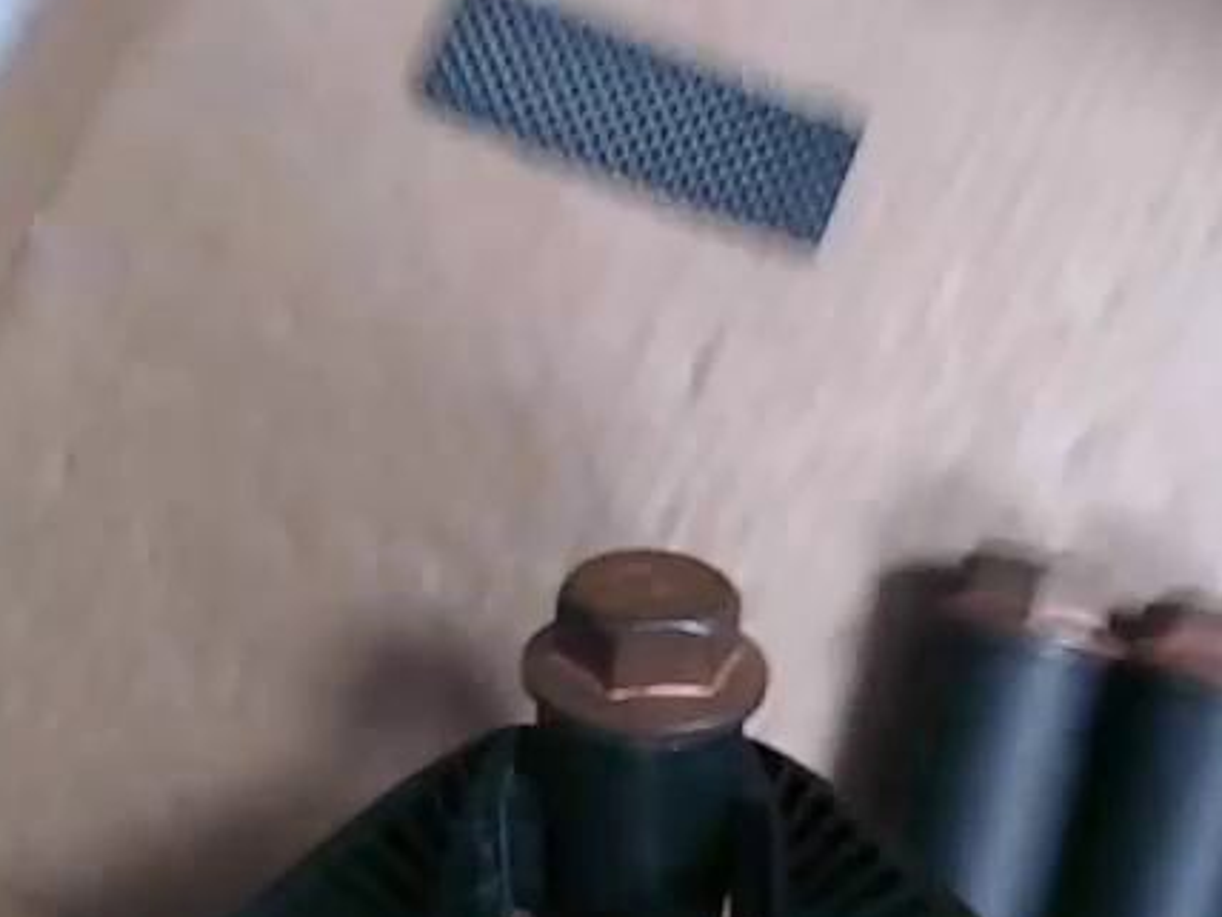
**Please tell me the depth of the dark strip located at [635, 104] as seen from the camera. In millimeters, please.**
Around 146 millimeters.

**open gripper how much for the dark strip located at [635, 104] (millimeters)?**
Around 17 millimeters.

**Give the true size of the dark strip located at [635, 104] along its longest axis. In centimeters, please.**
Around 5.0 centimeters.

